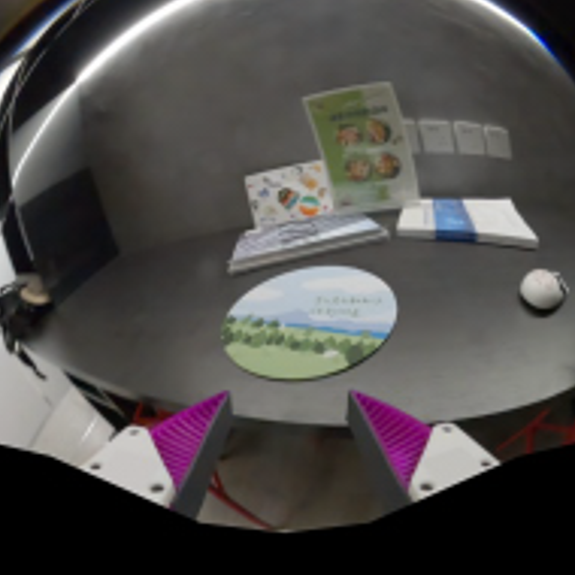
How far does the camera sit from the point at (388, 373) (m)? 0.215 meters.
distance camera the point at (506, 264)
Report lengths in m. 0.304 meters.
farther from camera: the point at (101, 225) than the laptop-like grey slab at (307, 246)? Yes.
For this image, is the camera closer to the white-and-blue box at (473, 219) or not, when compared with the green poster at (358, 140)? Yes.
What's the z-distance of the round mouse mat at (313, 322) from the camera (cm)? 30.1 centimeters.
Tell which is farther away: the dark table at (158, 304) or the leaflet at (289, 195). The leaflet.
